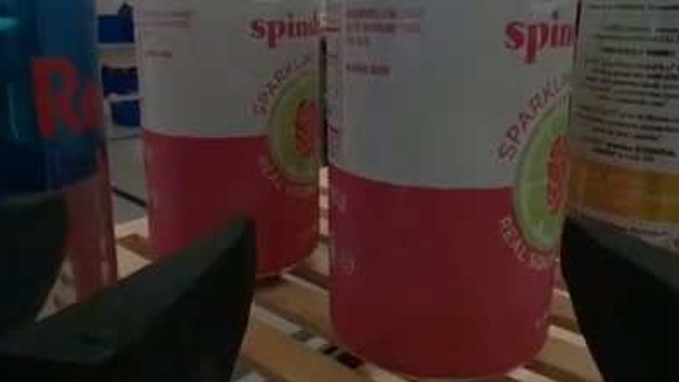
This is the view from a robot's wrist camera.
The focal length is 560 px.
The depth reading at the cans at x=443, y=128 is one hundred twenty-seven millimetres.
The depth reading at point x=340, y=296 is one hundred sixty-two millimetres.
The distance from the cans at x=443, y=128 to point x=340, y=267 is fifty-three millimetres.
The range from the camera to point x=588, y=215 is one hundred ninety-eight millimetres.
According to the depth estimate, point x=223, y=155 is one hundred ninety millimetres from the camera.
